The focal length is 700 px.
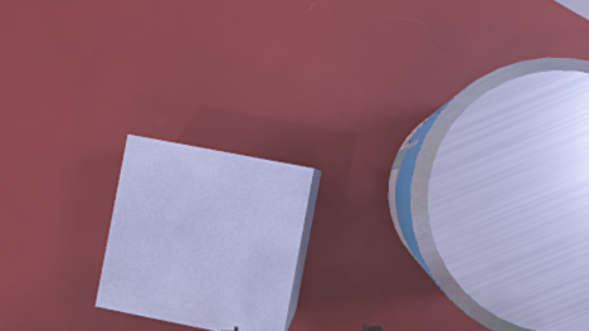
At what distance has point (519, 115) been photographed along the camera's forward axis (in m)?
0.176

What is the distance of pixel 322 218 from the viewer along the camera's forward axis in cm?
28.9

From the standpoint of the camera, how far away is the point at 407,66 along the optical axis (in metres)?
0.287

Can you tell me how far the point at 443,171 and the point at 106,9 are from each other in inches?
7.21

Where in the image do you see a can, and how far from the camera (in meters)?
[551,200], 0.174 meters

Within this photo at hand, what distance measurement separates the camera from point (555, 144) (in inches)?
6.88

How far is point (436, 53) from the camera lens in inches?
11.28

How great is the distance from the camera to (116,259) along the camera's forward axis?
23.3cm

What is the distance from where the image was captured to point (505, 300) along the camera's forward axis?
175mm

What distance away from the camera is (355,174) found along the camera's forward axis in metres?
0.288

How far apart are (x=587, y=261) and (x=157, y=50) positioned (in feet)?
0.635

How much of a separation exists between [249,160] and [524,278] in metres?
0.096

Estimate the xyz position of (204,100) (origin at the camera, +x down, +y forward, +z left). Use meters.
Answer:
(-0.028, 0.294, 0.038)

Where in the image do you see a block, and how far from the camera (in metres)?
(208, 238), 0.231 metres

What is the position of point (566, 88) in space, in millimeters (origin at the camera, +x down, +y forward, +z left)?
(-19, 175, -69)

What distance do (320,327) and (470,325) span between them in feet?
0.200
